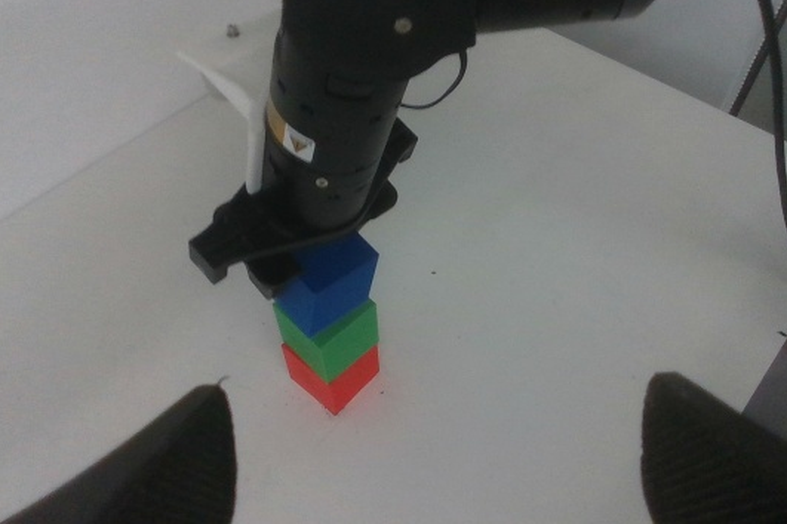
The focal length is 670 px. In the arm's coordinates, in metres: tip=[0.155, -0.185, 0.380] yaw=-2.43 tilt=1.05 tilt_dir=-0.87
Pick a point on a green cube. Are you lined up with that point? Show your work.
Green cube: at (334, 348)
Going straight down, the gripper lands: below the image
Offset right in the image: about -0.056 m
Offset up in the image: about 0.180 m
Image right, in the arm's axes = (cos(yaw), sin(yaw)) = (cos(-2.43), sin(-2.43)) = (-0.757, -0.653)
Image up, in the arm's axes = (-sin(yaw), cos(yaw)) = (0.653, -0.757)
Move = offset right * image right + offset up * image up = -0.056 * (-0.757, -0.653) + 0.180 * (0.653, -0.757) = (0.160, -0.100) m
New position = tip + move = (0.155, -0.185) + (0.160, -0.100) = (0.315, -0.285) m
Distance to move = sqrt(0.160^2 + (-0.100)^2) = 0.189 m
Lined up (within 0.02 m)? 0.189 >= 0.02, so no
